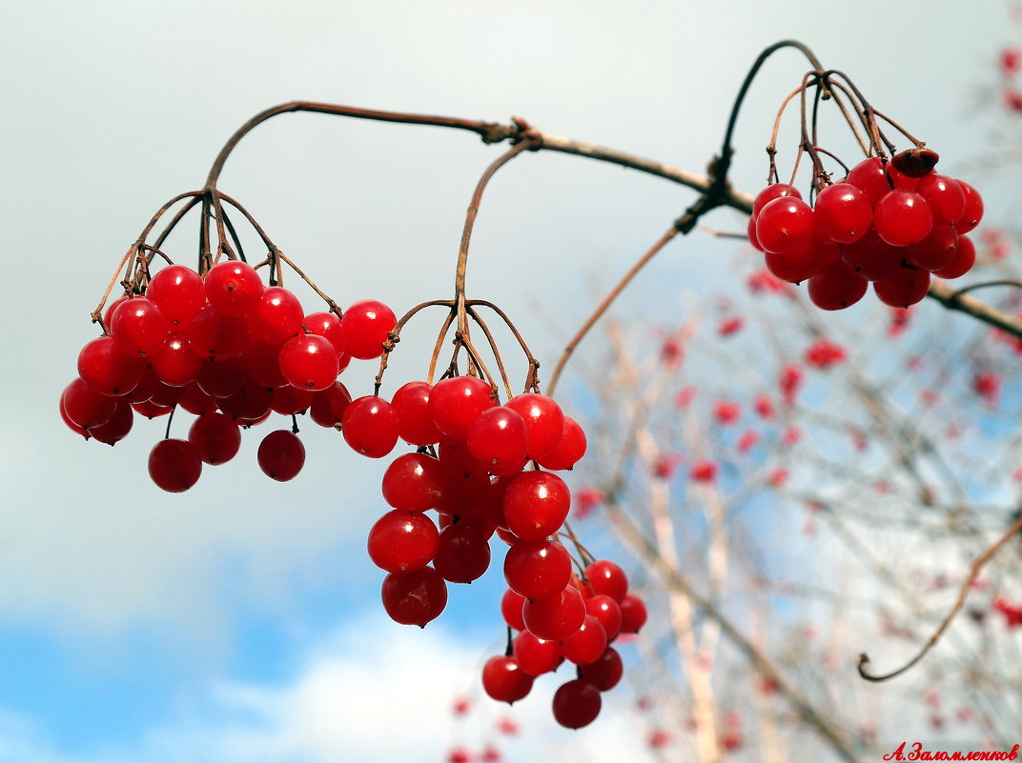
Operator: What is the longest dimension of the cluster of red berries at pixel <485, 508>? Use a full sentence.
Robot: The estimated length of the cluster of red berries at pixel <485, 508> is 4.9 centimetres.
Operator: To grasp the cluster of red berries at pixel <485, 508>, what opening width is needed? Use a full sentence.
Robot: The cluster of red berries at pixel <485, 508> is roughly 3.3 centimetres across.
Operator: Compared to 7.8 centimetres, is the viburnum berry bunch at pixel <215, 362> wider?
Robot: No
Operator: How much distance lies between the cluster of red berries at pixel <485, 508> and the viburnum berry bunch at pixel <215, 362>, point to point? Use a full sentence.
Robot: Between the cluster of red berries at pixel <485, 508> and the viburnum berry bunch at pixel <215, 362>, the distance is 4.4 centimetres.
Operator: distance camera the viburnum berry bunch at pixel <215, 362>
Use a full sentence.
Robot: Looking through the camera, the viburnum berry bunch at pixel <215, 362> is about 16.2 centimetres away.
